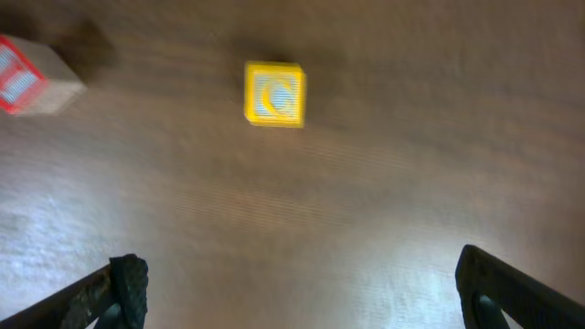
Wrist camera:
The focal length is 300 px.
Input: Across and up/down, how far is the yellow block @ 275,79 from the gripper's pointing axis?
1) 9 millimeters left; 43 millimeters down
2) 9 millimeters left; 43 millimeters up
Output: 2
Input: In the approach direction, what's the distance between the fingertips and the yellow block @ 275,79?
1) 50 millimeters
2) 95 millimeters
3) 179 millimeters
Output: 2
